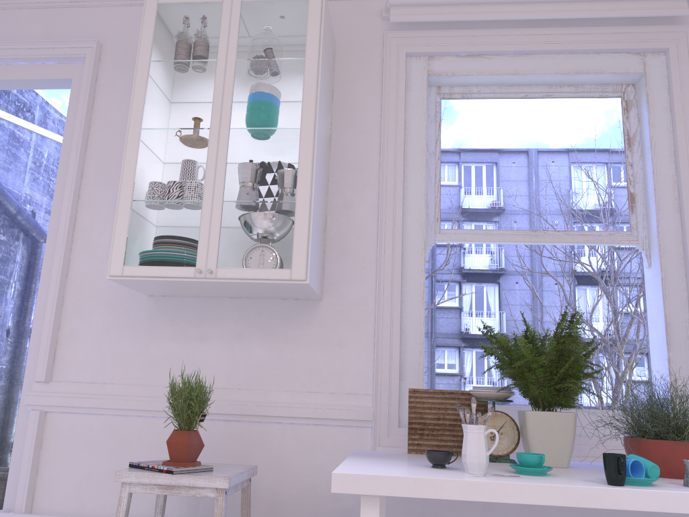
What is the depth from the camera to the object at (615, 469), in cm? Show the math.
Opposite edges: (614, 452), (614, 485)
Physical size across the line of sight: about 8.4 cm
Size in pixels = 485 - 452 = 33 px
Focal length: about 600 px
Distance from the camera = focal length * physical size / size in pixels = 600 * 8.4 / 33 = 152.7 cm
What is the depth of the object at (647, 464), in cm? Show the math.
Opposite edges: (626, 455), (659, 476)
Physical size across the line of sight: about 10.2 cm
Size in pixels = sqrt((659 - 626)^2 + (476 - 455)^2) = 39 px
Distance from the camera = focal length * physical size / size in pixels = 600 * 10.2 / 39 = 156.9 cm
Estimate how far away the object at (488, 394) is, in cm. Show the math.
Opposite edges: (469, 392), (514, 393)
Physical size across the line of sight: about 16.2 cm
Size in pixels = sqrt((514 - 469)^2 + (393 - 392)^2) = 45 px
Distance from the camera = focal length * physical size / size in pixels = 600 * 16.2 / 45 = 216.0 cm
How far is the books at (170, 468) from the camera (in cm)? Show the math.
Opposite edges: (128, 465), (213, 469)
Physical size across the line of sight: about 30.5 cm
Size in pixels = sqrt((213 - 128)^2 + (469 - 465)^2) = 85 px
Distance from the camera = focal length * physical size / size in pixels = 600 * 30.5 / 85 = 215.3 cm
